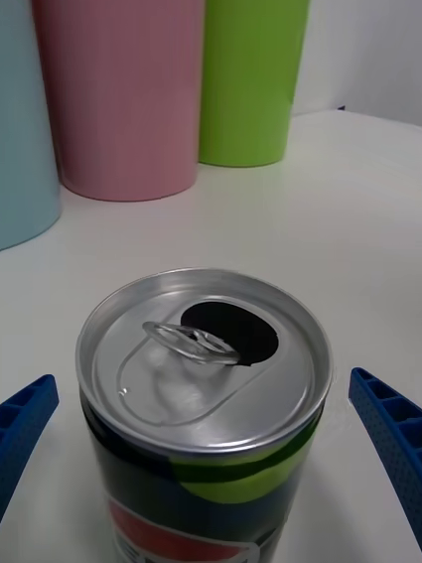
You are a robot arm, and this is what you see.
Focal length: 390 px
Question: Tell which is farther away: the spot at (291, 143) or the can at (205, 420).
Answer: The spot at (291, 143).

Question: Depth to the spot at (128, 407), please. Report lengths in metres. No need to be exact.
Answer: 0.07 metres.

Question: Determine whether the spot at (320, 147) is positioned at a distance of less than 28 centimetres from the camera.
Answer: No.

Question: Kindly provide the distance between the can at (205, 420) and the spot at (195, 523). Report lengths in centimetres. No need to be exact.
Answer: 2 centimetres.

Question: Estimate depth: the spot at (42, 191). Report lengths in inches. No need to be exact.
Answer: 12 inches.

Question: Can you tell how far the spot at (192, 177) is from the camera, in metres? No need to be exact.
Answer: 0.42 metres.

